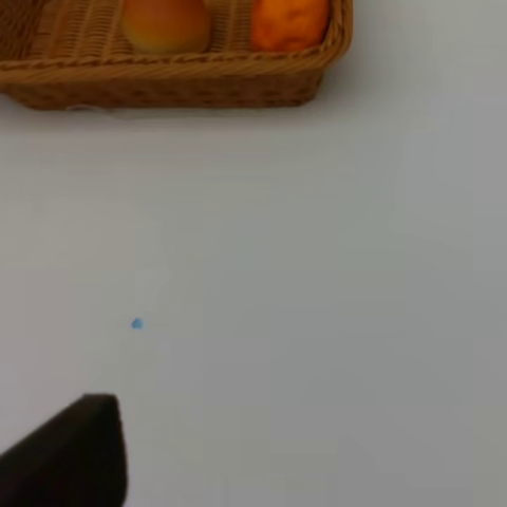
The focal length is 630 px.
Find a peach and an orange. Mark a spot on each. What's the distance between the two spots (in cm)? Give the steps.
Peach: at (161, 26), depth ≈ 46.9 cm
Orange: at (285, 25), depth ≈ 44.5 cm
Difference across the image ≈ 9.3 cm
Depth difference = 46.9 - 44.5 = 2.4 cm
Straight-line distance = sqrt(difference across the image^2 + depth difference^2) = sqrt(9.3^2 + 2.4^2) = 9.6 cm
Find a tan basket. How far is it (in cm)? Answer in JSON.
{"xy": [71, 36], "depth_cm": 52.6}
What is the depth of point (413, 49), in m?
0.528
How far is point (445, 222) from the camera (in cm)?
43.6
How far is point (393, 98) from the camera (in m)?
0.499
